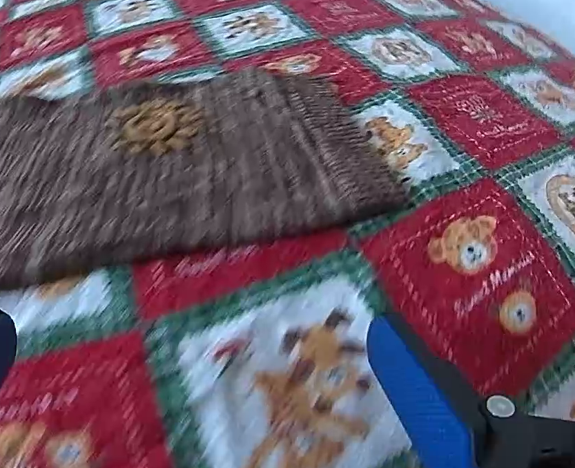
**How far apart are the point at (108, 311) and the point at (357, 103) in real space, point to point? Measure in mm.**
193 millimetres

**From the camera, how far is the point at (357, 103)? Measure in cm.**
26.0 centimetres

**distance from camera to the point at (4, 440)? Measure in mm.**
115 millimetres

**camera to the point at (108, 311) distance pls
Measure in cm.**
15.4 centimetres

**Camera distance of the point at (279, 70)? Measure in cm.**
28.5 centimetres

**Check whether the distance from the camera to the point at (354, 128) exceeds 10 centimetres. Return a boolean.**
True

